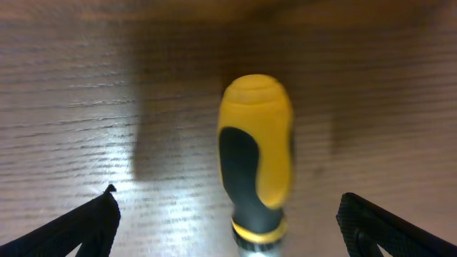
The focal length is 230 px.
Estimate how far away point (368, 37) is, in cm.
9.8
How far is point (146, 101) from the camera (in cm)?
10.0
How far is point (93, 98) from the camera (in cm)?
9.8
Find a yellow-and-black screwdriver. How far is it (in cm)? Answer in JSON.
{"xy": [255, 113], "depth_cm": 7.5}
